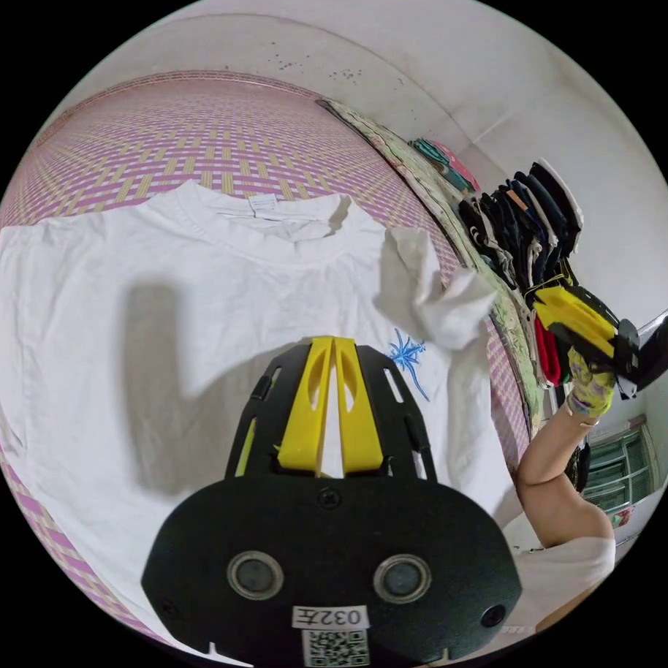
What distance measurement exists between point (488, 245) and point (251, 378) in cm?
88.5

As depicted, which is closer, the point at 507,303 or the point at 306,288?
the point at 306,288

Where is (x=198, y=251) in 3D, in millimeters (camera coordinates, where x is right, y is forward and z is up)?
(-139, 175, 84)

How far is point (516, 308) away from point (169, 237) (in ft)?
3.47

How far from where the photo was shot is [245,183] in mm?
251

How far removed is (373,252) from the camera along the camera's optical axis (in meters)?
0.32

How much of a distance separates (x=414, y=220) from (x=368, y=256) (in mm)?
358

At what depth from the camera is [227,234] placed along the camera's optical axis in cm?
19.8

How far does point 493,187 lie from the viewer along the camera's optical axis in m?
1.39

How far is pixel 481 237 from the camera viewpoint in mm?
632

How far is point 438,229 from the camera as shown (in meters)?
0.65

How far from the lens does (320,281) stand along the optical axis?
24.2cm

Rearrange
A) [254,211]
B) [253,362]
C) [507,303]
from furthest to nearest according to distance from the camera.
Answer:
[507,303] > [254,211] > [253,362]

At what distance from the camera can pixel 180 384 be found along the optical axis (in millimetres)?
131

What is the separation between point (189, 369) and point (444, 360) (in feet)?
1.11

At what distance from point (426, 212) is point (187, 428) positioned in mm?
904

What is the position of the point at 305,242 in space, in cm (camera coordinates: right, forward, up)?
(-3.7, 25.0, 11.8)

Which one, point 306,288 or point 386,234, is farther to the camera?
point 386,234

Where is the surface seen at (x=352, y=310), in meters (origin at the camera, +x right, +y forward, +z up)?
(0.023, 0.250, 0.028)

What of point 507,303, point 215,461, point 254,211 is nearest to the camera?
point 215,461

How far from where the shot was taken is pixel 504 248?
0.60m

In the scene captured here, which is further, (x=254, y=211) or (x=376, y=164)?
(x=376, y=164)

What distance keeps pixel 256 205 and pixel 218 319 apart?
180 millimetres
